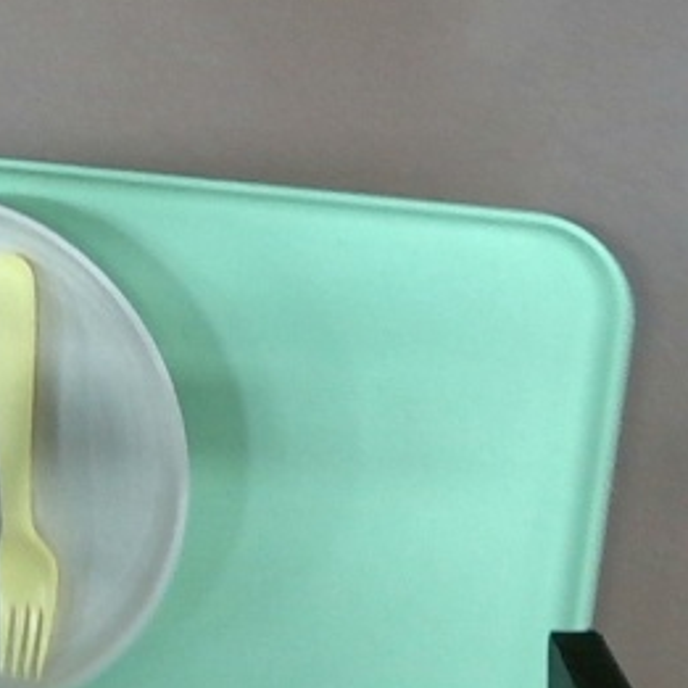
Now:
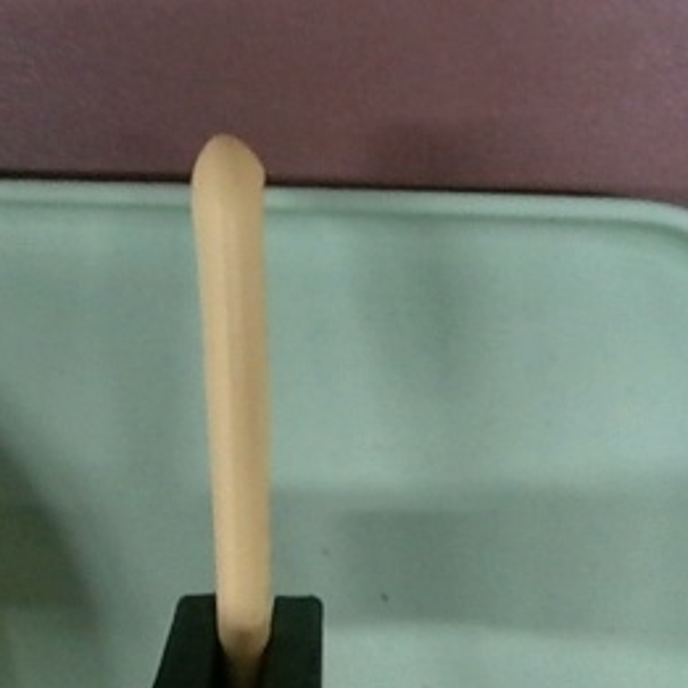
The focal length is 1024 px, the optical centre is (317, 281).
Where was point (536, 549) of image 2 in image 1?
[491, 387]
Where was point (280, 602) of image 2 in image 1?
on the gripper
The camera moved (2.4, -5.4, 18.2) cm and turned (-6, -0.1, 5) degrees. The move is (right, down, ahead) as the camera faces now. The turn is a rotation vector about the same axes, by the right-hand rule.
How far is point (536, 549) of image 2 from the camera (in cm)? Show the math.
Same point in image 1: (491, 387)
Lens distortion: small
Without the rotation = (491, 387) rotated by (6, 0.1, -5) degrees = (496, 264)
Shift in y = 264 - 549 = -285 px
Pixels from centre = 264 - 281 = -17 px
Depth = (focal length * move down - pixels from centre * move ahead) / shift = (1024 * (-5.4) - (-17) * 18.2) / (-285) = (-5529.6 - (-309.4)) / (-285) = -5220.2 / (-285) = 18.3 cm
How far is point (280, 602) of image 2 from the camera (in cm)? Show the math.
Same point in image 1: it moves with the camera, so can't triangulate
Estimated depth ≈ 15.6 cm
